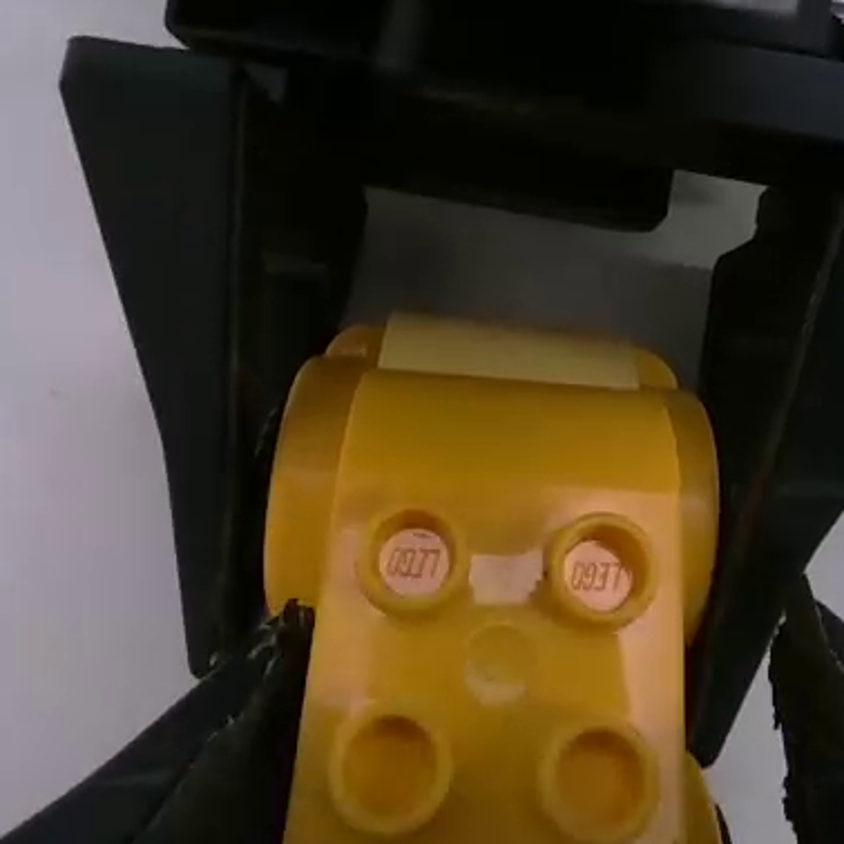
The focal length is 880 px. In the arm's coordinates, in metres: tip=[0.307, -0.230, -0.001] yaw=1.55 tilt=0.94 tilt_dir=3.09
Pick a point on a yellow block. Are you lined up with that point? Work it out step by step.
Yellow block: at (501, 534)
Where the gripper would land, going straight down: (535, 655)
Error right in the image ≈ -0.004 m
Error up in the image ≈ 0.009 m
Image right, in the arm's axes = (cos(yaw), sin(yaw)) = (cos(1.55), sin(1.55)) = (0.021, 1.000)
Image up, in the arm's axes = (-sin(yaw), cos(yaw)) = (-1.000, 0.021)
Move = error right × image right + error up × image up = -0.004 × (0.021, 1.000) + 0.009 × (-1.000, 0.021) = (-0.009, -0.004) m
Target = tip + move = (0.307, -0.230) + (-0.009, -0.004) = (0.298, -0.234) m
Distance to move = √((-0.009)² + (-0.004)²) = 0.010 m
Lined up (within 0.02 m)? 0.010 < 0.02, so yes
